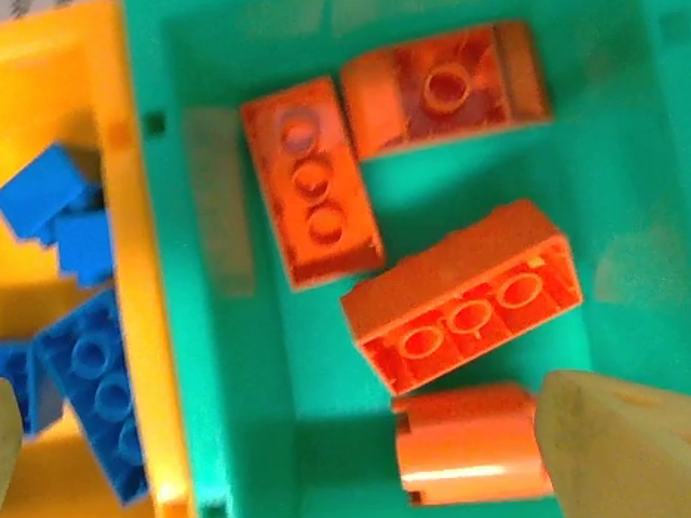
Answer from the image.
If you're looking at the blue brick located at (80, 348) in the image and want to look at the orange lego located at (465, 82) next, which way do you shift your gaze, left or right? right
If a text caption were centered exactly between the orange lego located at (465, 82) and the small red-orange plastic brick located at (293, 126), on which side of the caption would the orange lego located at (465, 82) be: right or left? right
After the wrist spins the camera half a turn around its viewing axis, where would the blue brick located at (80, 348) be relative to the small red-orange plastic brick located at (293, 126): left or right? right
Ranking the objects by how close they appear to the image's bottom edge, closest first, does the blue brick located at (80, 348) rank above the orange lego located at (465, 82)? yes
